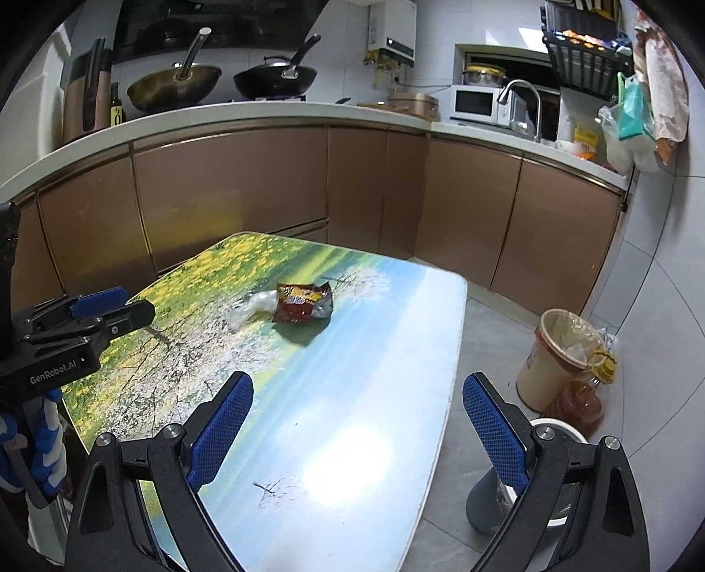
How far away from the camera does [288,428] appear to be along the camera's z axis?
0.794 ft

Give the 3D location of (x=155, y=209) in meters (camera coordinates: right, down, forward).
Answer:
(-0.457, -0.205, 0.463)

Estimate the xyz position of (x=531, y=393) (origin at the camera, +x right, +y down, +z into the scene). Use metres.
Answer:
(0.561, 0.304, 0.717)

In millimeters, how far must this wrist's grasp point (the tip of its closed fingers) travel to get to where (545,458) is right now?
92

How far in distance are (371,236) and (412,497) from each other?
3.258 feet

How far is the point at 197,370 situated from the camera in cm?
28.8

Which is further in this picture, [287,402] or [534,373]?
[534,373]

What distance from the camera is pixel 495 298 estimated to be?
1.156 meters

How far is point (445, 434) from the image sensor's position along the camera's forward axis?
68.7 centimetres

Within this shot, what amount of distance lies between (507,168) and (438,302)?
0.837m

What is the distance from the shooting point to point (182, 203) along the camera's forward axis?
0.508 metres

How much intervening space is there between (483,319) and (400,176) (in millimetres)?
719

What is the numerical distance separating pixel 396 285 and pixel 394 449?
29.2 centimetres

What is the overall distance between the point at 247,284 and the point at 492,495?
2.062 feet

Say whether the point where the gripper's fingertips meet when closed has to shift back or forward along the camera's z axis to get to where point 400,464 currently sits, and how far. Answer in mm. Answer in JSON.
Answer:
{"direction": "forward", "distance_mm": 87}

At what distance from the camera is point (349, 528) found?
16.3 centimetres

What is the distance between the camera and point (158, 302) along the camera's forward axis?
39.7 centimetres

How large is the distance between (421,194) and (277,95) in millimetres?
794

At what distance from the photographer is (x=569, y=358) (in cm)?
56.3

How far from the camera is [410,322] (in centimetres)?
38.7

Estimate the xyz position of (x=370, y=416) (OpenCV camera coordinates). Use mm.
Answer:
(12, 119, 260)

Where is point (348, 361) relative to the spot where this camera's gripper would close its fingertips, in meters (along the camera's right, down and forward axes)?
(-0.013, 0.038, 0.194)

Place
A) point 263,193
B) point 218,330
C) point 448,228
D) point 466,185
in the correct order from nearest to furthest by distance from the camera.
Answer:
point 218,330 < point 263,193 < point 466,185 < point 448,228

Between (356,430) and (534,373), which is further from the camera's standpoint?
(534,373)

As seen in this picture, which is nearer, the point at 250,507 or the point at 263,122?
the point at 250,507

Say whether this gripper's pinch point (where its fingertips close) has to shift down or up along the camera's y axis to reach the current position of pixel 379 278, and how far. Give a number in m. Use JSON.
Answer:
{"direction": "up", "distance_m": 0.075}

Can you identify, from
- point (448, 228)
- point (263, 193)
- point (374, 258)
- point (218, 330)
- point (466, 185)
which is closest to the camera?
point (218, 330)
